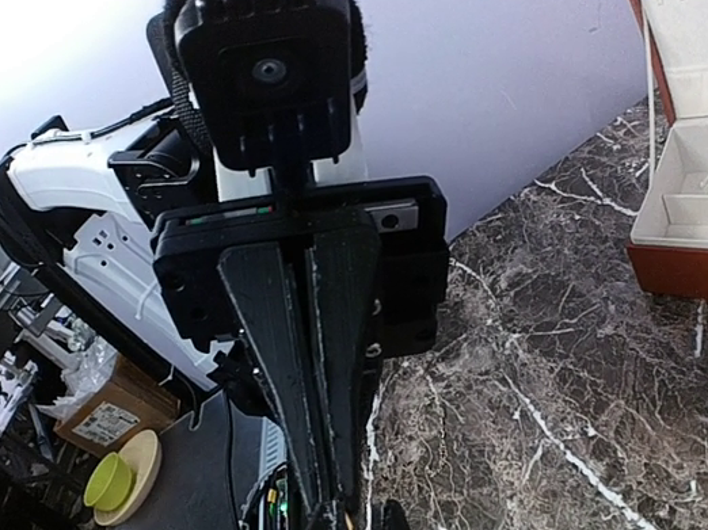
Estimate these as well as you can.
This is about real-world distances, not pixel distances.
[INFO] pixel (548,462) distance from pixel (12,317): 38.5 inches
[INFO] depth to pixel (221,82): 3.7 inches
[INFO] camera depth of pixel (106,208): 11.6 inches
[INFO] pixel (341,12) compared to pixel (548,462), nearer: pixel (341,12)
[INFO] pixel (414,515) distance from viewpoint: 13.8 inches
